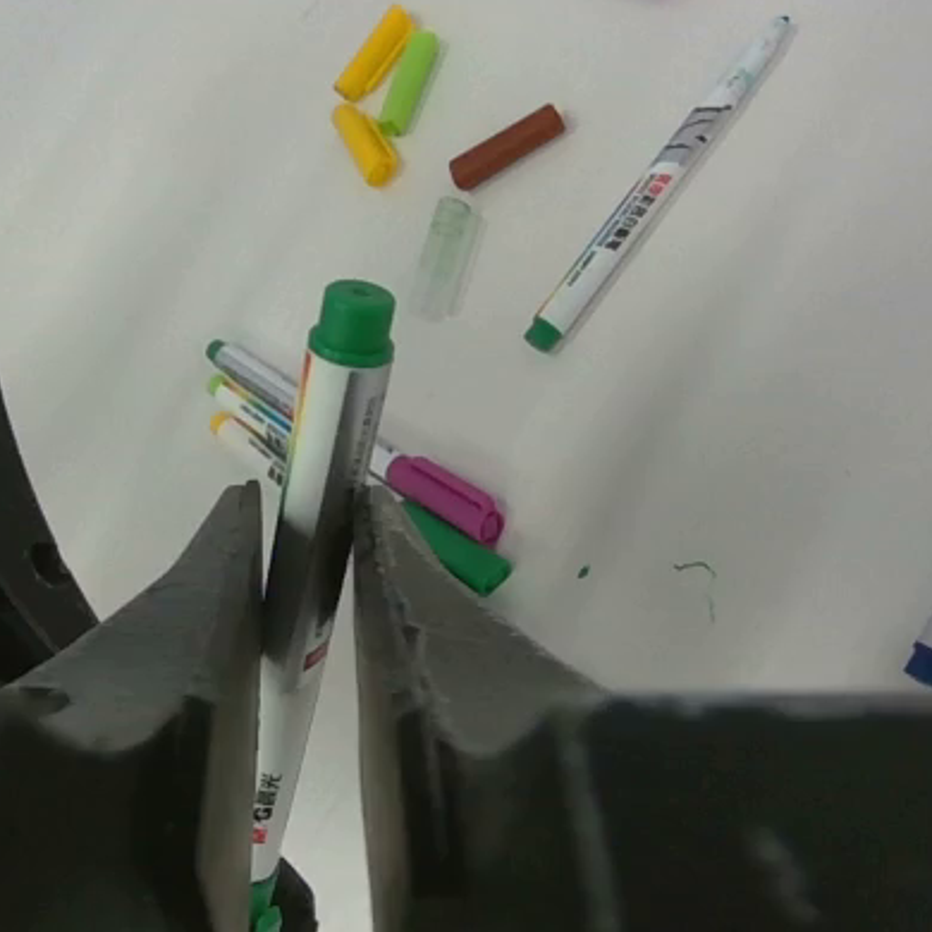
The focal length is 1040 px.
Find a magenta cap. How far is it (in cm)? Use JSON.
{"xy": [455, 500], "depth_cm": 31.2}
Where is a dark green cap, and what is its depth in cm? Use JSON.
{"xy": [357, 314], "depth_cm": 11.2}
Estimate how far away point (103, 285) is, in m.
0.454
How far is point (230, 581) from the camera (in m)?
0.103
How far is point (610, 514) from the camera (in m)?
0.294
